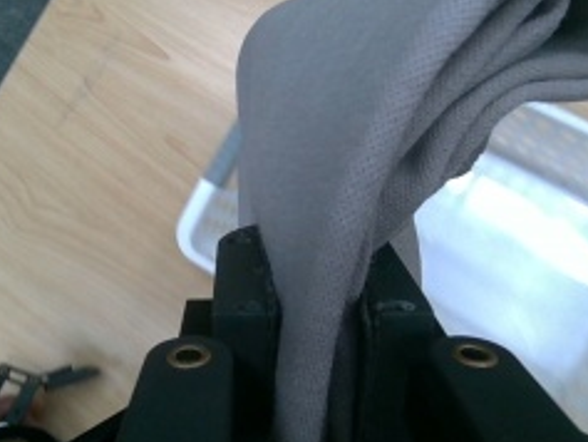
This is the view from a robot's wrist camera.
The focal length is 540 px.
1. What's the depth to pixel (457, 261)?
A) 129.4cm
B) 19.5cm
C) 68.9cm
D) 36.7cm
D) 36.7cm
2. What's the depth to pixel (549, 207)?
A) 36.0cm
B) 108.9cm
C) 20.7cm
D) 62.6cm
A) 36.0cm
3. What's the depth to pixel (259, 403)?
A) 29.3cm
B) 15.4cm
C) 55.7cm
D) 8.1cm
D) 8.1cm
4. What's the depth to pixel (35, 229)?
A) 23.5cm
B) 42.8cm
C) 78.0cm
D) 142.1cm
B) 42.8cm
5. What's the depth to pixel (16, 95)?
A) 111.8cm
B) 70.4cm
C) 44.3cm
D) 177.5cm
C) 44.3cm
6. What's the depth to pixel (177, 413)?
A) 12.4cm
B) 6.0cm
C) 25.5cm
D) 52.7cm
B) 6.0cm
